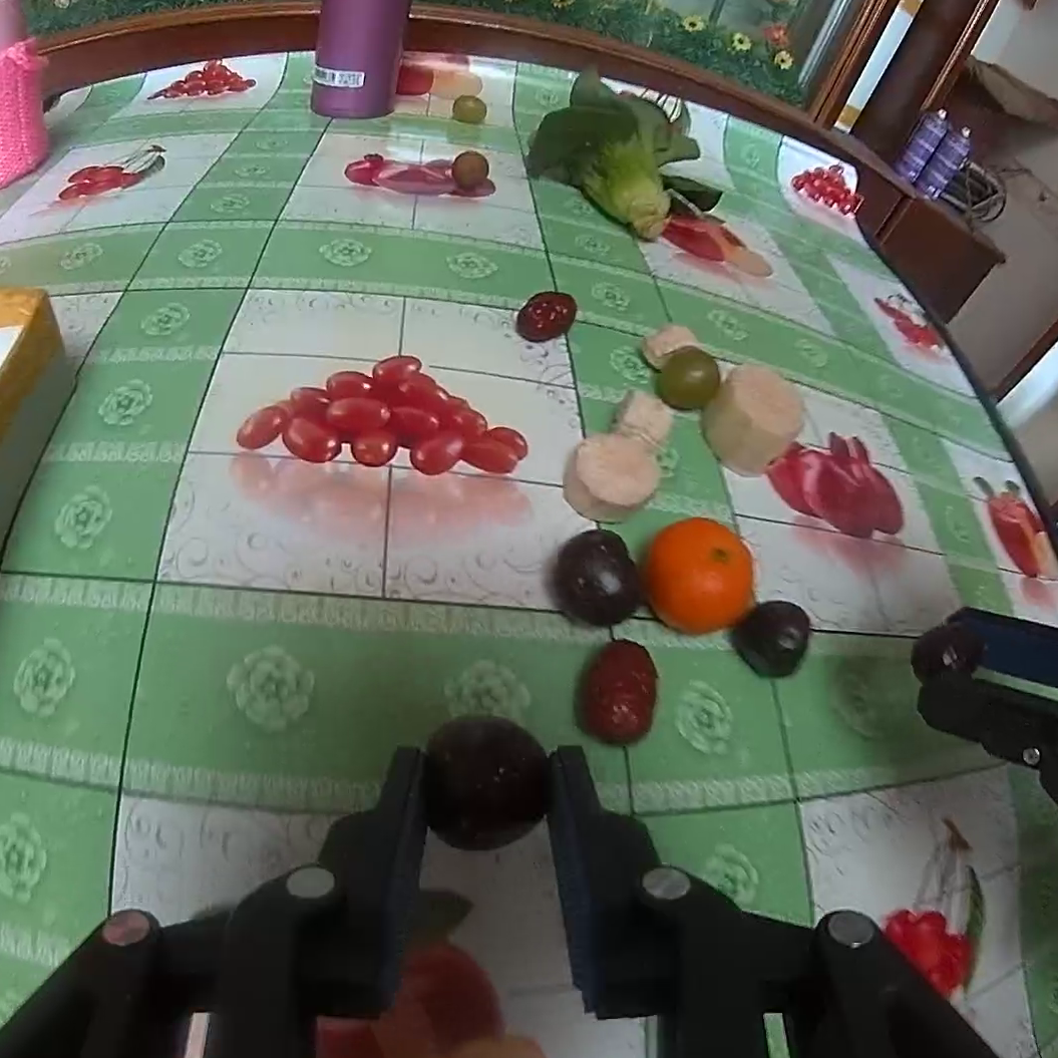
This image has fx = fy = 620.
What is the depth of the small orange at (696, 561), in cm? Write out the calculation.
True span ~ 3.4 cm
Opposite edges: (696, 517), (696, 633)
Span in the image = 633 - 517 = 116 px
Depth = focal length * true span / span in the image = 620 * 3.4 / 116 = 18.2 cm
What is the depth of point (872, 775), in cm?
17.7
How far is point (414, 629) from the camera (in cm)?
16.7
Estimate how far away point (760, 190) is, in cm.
40.6
